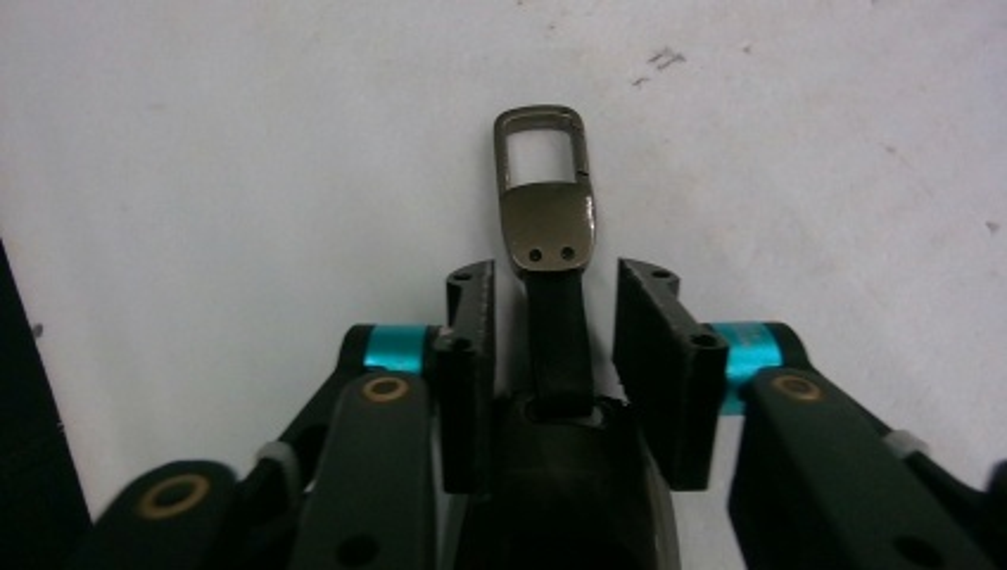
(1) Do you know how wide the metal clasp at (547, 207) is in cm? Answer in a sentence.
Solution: The width of the metal clasp at (547, 207) is 2.0 cm.
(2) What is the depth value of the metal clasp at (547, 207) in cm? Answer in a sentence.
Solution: The distance from the camera to the metal clasp at (547, 207) comes out to 11.1 cm.
